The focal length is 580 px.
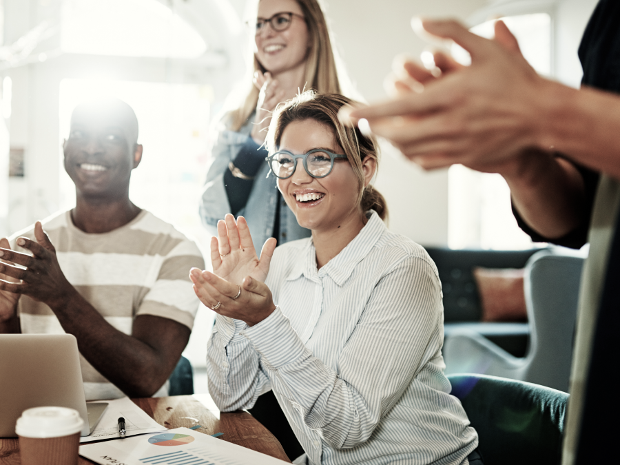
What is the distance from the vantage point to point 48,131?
362 centimetres

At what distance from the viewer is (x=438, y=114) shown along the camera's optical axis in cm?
52

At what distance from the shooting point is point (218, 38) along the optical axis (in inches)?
170

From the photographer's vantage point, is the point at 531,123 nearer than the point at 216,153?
Yes

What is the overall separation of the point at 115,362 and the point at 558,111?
50.1 inches

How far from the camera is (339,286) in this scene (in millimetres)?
1336

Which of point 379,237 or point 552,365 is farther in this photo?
point 552,365

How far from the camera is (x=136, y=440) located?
1.02 meters

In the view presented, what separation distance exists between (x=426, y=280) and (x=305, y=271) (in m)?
0.32

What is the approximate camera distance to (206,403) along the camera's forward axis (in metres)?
1.32

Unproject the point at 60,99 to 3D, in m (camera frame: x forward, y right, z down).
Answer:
(3.43, -1.52, -0.81)

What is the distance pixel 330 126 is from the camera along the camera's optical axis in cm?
140

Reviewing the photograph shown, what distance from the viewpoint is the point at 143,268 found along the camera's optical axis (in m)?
1.72

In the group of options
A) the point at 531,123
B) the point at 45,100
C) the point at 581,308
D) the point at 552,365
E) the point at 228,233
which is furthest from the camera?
the point at 45,100

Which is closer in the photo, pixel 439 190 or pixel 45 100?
pixel 45 100

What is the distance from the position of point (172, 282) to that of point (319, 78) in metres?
0.87

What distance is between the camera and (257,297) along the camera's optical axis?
1.03 metres

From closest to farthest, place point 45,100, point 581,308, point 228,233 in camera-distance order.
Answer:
1. point 581,308
2. point 228,233
3. point 45,100

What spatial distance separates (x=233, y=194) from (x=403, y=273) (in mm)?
862

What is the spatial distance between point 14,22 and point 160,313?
10.5 ft

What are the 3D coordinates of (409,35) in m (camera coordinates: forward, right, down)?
(4.78, 0.81, -1.61)

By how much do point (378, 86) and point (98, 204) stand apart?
11.1 feet

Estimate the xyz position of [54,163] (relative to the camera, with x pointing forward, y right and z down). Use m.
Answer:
(3.64, -1.65, -0.44)
